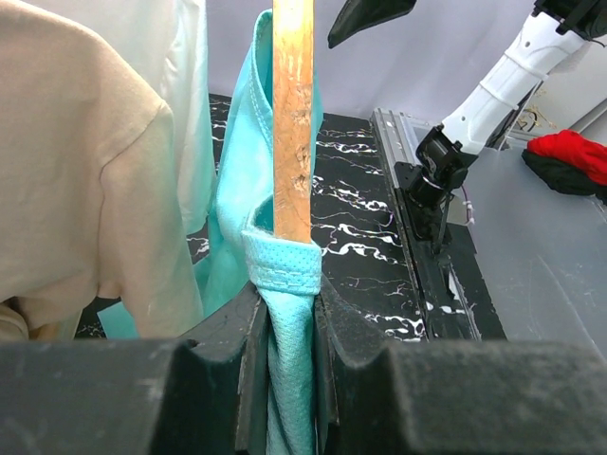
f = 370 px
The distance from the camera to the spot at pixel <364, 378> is 42 millimetres.
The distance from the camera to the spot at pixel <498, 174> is 832 millimetres.
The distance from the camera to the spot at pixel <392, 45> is 754 millimetres.
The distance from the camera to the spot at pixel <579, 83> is 1853 millimetres.
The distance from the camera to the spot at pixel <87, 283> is 301 millimetres.
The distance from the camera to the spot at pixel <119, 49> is 261 millimetres.
